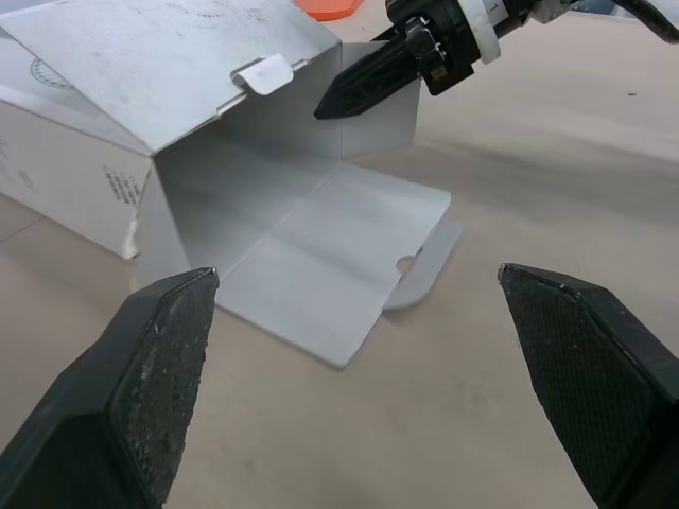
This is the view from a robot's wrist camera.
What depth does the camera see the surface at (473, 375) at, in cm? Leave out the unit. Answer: 17.4
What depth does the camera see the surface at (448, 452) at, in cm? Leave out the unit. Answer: 14.8
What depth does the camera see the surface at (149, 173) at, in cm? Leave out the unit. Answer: 15.9
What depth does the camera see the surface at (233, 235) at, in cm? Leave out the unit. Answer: 24.9
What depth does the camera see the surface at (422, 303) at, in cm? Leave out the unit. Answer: 20.5
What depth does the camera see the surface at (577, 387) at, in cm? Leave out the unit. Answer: 7.2
